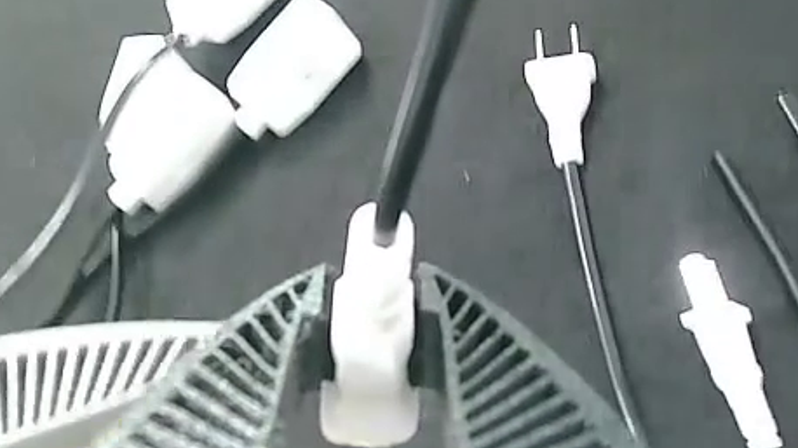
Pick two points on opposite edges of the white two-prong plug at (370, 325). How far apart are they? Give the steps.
True span ≈ 1.3 cm
Endpoints: (330, 325), (415, 325)
Span in the image = 415 − 330 = 85 px
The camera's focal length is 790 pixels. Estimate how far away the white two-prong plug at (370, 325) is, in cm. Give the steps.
Depth = focal length × true span ÷ span in the image = 790 × 1.3 ÷ 85 = 12.1 cm
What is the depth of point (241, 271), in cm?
28.7
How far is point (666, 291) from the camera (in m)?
0.234
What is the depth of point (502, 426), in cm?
9.5
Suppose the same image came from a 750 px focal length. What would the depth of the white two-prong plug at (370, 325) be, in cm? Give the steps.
Depth = focal length × true span ÷ span in the image = 750 × 1.3 ÷ 85 = 11.5 cm
